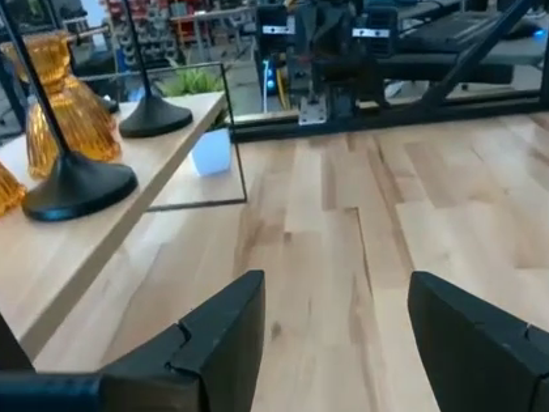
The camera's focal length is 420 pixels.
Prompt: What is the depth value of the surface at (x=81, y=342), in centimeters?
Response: The depth is 36.2 cm.

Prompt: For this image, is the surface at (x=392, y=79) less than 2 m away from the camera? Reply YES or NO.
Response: YES.

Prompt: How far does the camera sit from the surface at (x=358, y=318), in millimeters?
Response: Somewhere near 334 mm.

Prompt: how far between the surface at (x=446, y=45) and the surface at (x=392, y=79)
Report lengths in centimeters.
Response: Best guess: 11.2 cm.

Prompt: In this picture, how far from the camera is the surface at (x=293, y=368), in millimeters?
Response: Approximately 303 mm.

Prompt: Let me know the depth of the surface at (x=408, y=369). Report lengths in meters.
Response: 0.287 m or so.

